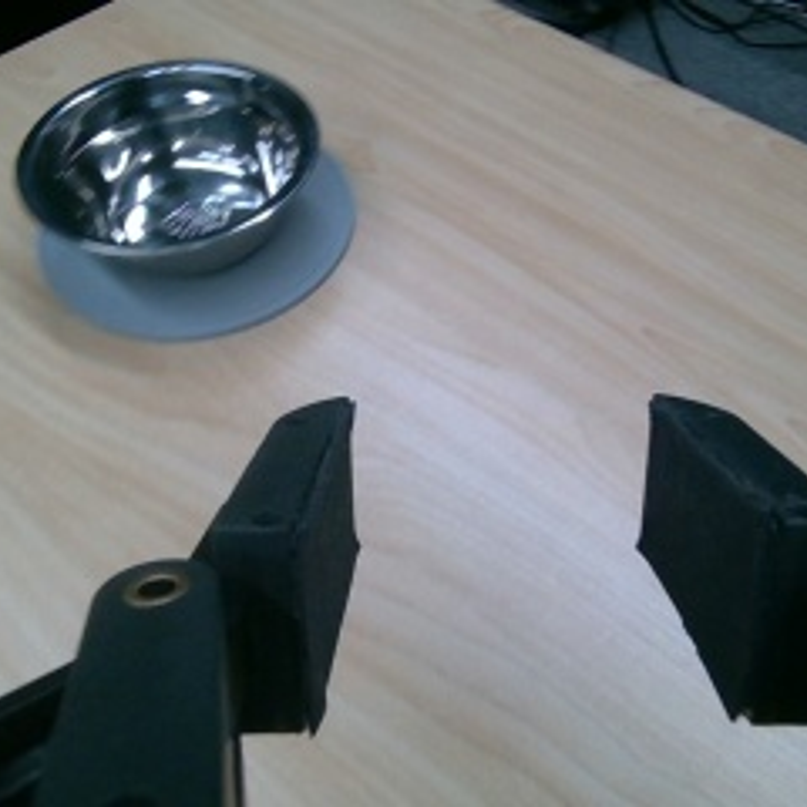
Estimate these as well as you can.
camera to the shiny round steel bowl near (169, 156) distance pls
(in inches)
14.9 in
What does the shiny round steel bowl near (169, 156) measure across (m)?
0.133 m
